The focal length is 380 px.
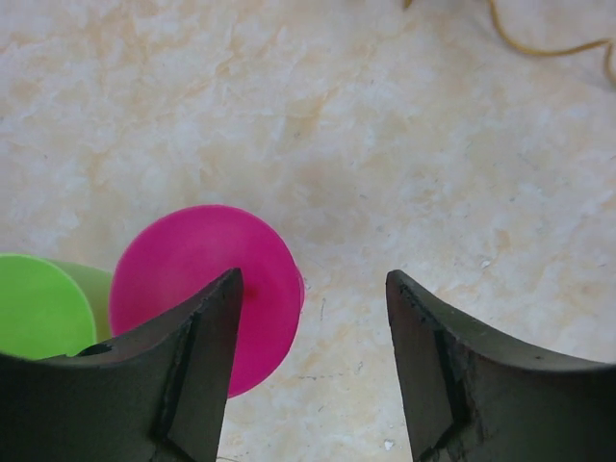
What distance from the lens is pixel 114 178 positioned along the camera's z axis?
338 mm

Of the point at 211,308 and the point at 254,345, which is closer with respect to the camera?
the point at 211,308

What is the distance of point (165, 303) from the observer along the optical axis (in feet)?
0.541

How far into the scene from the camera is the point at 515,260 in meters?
0.323

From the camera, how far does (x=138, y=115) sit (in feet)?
1.137

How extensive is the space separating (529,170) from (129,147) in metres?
0.363

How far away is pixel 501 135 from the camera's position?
34.0 centimetres

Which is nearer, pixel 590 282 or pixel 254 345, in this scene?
pixel 254 345

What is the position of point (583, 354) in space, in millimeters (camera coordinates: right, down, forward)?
(226, 103, 311)

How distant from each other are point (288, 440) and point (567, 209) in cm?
31.1

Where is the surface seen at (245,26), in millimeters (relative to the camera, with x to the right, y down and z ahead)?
(-65, -197, 359)

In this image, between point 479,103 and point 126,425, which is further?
point 479,103

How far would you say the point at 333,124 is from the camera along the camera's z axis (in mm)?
343

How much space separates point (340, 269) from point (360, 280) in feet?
0.064

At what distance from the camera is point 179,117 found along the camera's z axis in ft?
1.135

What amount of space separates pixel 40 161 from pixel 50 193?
33 millimetres

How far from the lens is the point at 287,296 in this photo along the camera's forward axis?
0.159 m

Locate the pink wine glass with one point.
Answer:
[197, 284]
